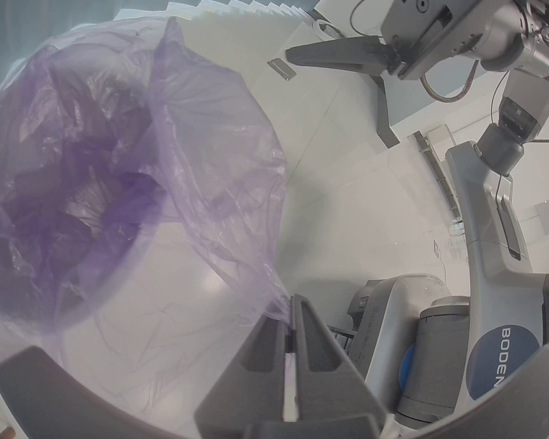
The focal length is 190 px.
Question: Find the difference in distance from the camera, the point at (x=450, y=133) versus the point at (x=280, y=104).
Answer: Approximately 675 millimeters.

Question: Find the difference in distance from the camera, the point at (x=340, y=268) versus the point at (x=390, y=286).
Answer: Approximately 223 millimeters.

Question: Find the difference in distance from the camera, the point at (x=351, y=246) versus the point at (x=396, y=356).
Answer: Approximately 362 millimeters.

Question: Now find how far the point at (x=396, y=356) is from the point at (x=351, y=246).
Answer: I get 390 millimeters.

Question: What's the range from the camera to the point at (x=222, y=57)?
Answer: 488 millimeters from the camera.

Question: Between the point at (x=280, y=104) and the point at (x=340, y=268), what's the distance?
Answer: It's about 581 millimeters.

